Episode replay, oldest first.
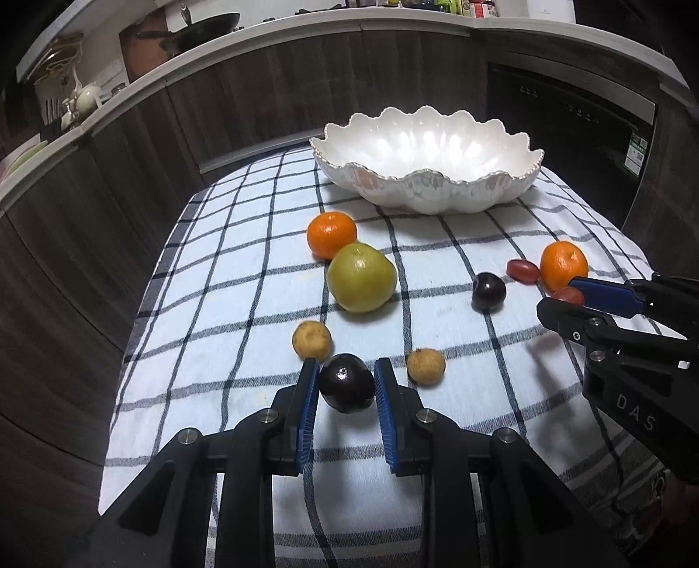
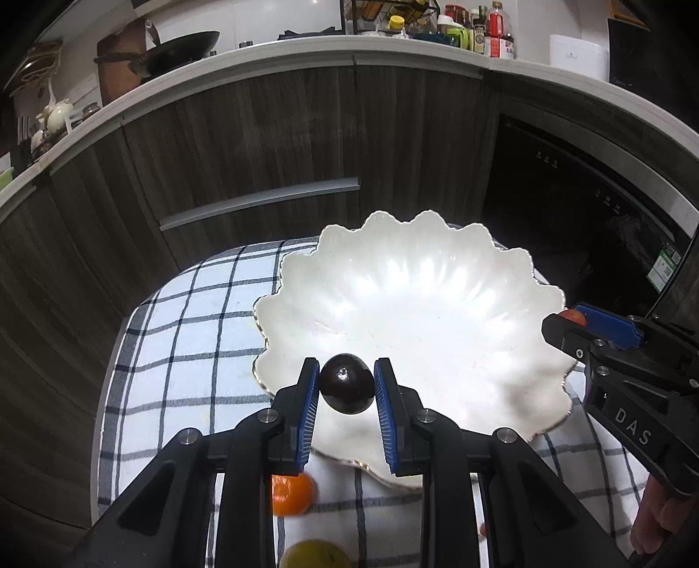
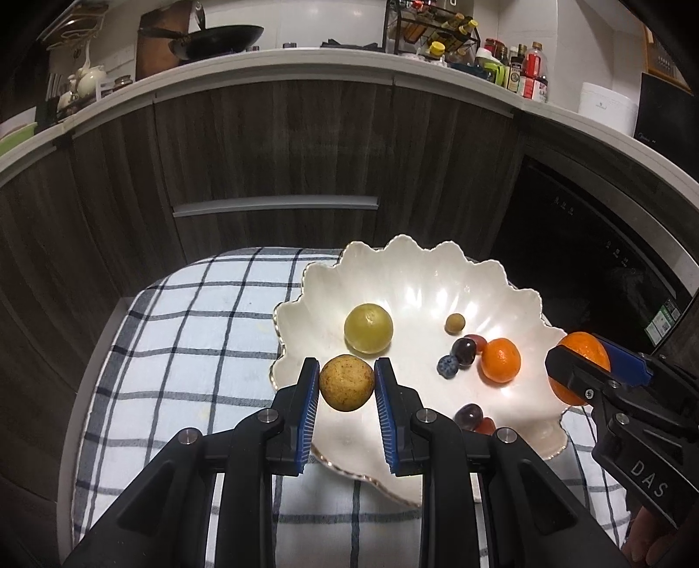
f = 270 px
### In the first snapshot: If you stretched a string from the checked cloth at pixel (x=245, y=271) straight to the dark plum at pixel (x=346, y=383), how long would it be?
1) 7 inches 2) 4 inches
1

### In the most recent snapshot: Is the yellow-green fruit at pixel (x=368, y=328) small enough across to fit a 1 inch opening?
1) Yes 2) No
2

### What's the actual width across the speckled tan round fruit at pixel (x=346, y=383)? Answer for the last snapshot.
1 inch

